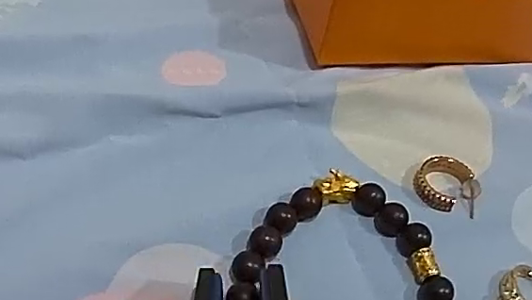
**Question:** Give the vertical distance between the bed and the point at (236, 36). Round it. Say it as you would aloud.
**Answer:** zero centimetres

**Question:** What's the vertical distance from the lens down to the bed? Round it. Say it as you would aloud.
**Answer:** twelve centimetres

